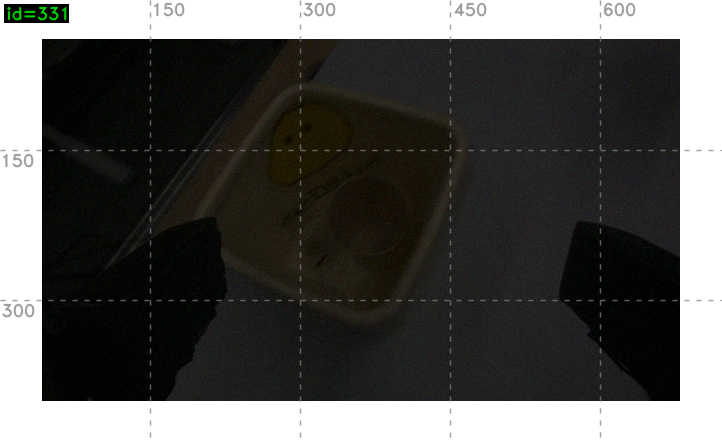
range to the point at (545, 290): 32 centimeters.
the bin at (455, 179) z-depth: 22 centimeters.
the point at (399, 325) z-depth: 33 centimeters.
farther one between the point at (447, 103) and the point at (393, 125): The point at (447, 103).
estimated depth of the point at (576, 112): 39 centimeters.
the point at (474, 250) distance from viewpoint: 35 centimeters.
